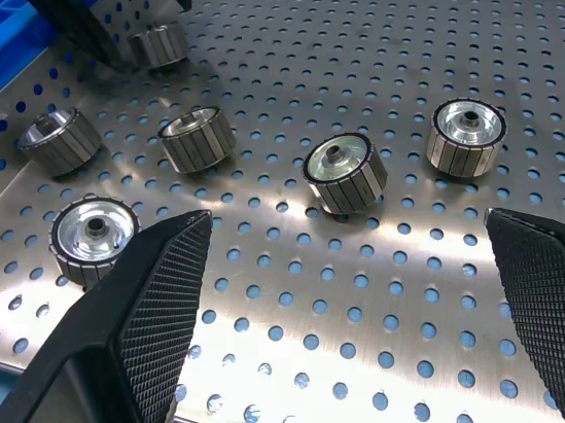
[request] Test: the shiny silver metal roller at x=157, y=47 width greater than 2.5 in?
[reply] No
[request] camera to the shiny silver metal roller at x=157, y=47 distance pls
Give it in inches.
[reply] Approx. 11.7 in
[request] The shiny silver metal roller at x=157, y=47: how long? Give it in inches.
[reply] Approx. 1.6 in
